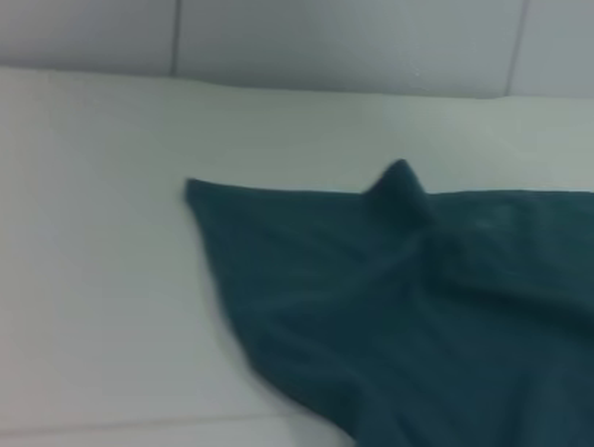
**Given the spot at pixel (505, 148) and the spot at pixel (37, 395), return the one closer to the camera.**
the spot at pixel (37, 395)

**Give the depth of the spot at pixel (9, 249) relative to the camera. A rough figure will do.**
~0.51 meters

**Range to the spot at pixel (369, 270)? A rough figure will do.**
~0.53 meters

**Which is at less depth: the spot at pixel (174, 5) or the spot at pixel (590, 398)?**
the spot at pixel (590, 398)

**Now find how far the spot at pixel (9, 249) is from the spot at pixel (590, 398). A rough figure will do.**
~0.32 meters

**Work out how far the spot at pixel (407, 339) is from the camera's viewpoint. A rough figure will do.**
~0.47 meters

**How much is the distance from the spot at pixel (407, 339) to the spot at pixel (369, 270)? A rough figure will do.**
~0.07 meters

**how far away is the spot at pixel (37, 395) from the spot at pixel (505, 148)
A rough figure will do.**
~0.56 meters

